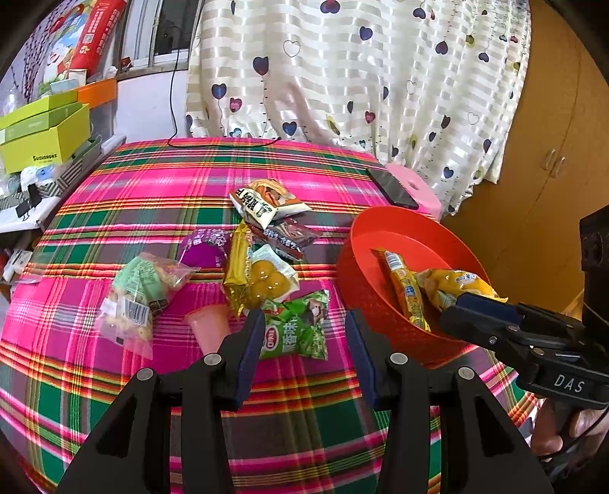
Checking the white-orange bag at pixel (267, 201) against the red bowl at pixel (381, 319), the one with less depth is the red bowl.
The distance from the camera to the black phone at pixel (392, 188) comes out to 49.0 centimeters.
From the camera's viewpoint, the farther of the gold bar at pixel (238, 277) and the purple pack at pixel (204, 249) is the purple pack.
